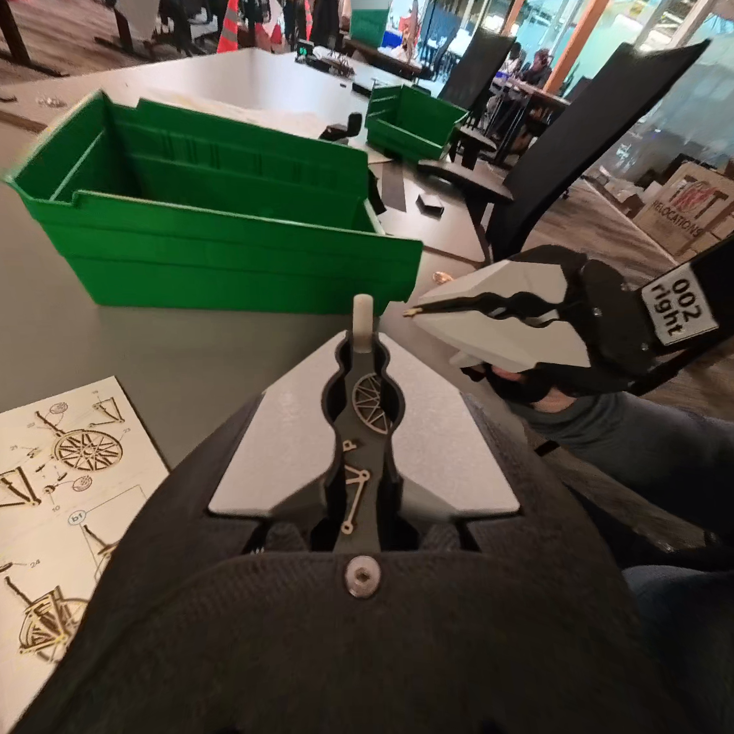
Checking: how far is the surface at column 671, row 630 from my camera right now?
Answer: ~9 in
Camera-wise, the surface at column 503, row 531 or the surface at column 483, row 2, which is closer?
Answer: the surface at column 503, row 531
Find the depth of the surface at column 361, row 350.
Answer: ~6 in
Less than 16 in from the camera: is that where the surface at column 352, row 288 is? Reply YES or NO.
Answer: YES
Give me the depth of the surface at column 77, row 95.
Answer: ~19 in
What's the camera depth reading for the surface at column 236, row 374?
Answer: ~10 in
